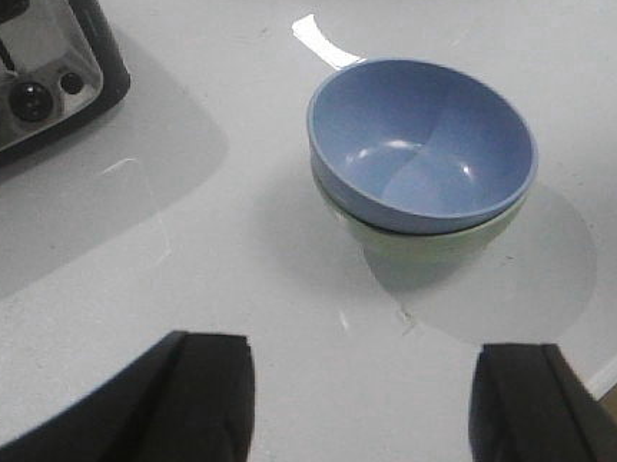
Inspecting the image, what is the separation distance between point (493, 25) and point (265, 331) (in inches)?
13.23

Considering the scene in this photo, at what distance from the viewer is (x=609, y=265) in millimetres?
413

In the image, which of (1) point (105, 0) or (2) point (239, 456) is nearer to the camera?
(2) point (239, 456)

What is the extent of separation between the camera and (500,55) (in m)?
0.551

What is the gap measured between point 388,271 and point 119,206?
7.52 inches

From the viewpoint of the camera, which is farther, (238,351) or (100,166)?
(100,166)

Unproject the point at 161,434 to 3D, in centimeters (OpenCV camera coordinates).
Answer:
(-1.9, 2.6, 9.3)

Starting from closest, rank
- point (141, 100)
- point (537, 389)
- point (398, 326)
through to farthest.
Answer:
point (537, 389) < point (398, 326) < point (141, 100)

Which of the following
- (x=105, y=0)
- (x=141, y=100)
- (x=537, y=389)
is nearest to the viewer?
(x=537, y=389)

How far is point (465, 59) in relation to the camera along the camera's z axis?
0.553 metres

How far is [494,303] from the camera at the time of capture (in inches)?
15.96

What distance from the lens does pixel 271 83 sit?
22.02 inches

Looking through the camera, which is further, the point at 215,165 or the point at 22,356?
the point at 215,165

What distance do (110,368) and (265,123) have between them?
21.3 cm

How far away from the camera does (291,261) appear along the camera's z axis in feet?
1.454

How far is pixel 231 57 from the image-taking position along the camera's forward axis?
586mm

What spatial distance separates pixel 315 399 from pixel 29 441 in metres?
0.306

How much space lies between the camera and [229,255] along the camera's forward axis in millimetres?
452

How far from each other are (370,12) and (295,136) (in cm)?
16.4

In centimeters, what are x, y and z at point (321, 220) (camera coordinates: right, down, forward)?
(0.9, -0.7, 46.1)

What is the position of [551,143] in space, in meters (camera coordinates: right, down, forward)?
(0.172, -0.062, 0.484)

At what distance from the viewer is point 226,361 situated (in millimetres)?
109

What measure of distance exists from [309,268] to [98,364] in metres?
0.133
